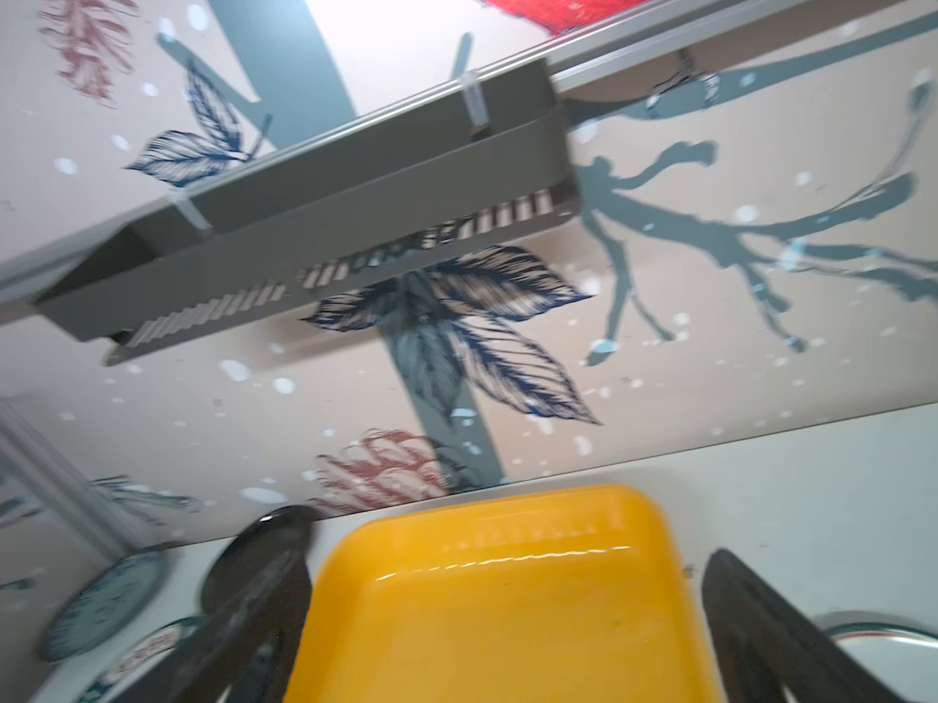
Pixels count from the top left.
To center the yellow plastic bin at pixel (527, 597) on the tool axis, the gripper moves 2 centimeters right and 30 centimeters down.
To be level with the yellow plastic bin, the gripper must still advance 18 centimeters.
